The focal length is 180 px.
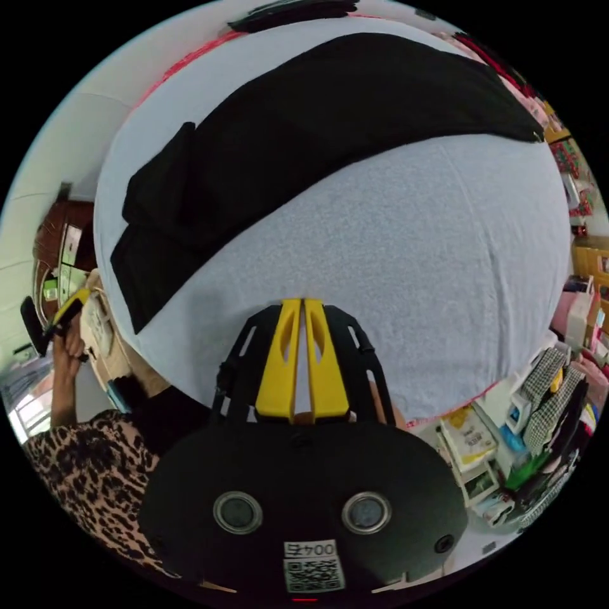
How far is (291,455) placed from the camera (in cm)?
4.2

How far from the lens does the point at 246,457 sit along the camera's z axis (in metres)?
0.04

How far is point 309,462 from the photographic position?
4.0 centimetres
